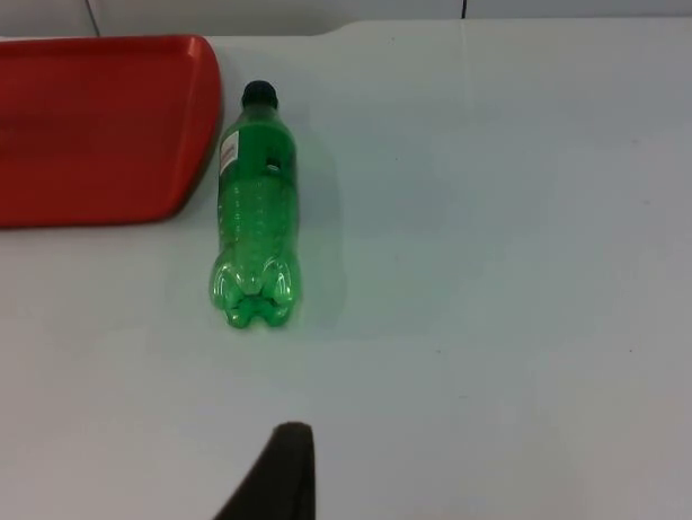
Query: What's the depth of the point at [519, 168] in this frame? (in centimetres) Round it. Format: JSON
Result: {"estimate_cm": 58}
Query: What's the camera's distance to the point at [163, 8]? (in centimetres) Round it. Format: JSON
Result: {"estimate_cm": 74}
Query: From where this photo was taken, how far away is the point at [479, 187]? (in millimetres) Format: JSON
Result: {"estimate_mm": 567}
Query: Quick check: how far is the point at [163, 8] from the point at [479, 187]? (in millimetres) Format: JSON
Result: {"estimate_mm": 403}
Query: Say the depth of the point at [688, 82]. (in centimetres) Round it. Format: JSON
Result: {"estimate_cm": 65}
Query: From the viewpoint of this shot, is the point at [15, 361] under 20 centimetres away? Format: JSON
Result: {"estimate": false}
